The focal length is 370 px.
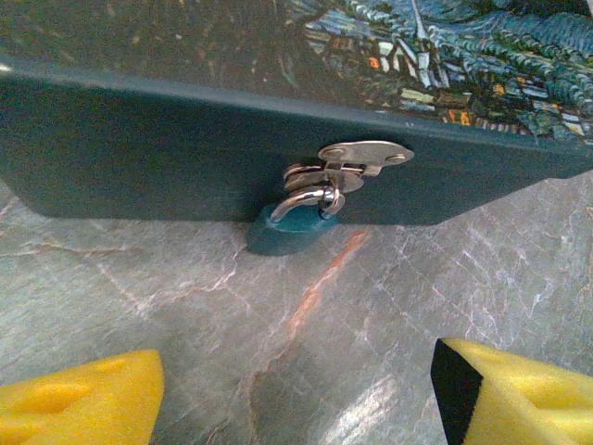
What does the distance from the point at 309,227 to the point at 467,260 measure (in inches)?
3.61

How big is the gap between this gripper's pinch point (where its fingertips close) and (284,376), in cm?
3.5

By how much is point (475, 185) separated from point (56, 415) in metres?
0.122

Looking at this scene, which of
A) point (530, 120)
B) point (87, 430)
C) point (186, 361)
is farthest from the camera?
point (186, 361)

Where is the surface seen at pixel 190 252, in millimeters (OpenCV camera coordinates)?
(-35, 10, 125)

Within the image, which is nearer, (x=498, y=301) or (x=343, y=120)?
(x=343, y=120)

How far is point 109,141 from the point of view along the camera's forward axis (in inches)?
2.87

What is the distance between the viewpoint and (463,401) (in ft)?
0.255

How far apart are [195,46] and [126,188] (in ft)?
0.158

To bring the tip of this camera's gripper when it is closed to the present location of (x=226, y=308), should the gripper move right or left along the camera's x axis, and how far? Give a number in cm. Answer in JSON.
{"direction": "left", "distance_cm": 2.3}

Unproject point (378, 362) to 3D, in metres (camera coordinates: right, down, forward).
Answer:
(0.033, 0.053, 0.137)

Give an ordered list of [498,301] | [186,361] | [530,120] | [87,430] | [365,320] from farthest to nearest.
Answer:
[498,301] → [365,320] → [186,361] → [530,120] → [87,430]

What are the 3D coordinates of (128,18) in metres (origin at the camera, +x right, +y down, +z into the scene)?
(-0.028, -0.035, 0.062)

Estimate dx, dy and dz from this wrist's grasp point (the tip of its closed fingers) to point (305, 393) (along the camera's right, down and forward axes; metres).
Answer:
(0.003, 0.024, 0.031)

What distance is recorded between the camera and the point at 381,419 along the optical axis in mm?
131

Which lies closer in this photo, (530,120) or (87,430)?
(87,430)

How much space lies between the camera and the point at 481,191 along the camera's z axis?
0.122 m

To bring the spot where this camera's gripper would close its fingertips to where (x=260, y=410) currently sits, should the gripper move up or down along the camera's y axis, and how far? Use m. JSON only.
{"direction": "down", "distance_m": 0.026}

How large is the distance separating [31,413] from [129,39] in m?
0.070

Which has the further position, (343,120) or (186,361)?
(186,361)

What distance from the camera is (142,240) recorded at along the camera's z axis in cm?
12.1

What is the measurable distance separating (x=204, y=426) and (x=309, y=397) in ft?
0.116

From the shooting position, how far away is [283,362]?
12.5 centimetres

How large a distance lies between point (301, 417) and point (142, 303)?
65 millimetres

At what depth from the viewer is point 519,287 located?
173 millimetres

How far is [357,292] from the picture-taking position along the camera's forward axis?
0.142 m

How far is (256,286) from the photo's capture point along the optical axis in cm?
12.9
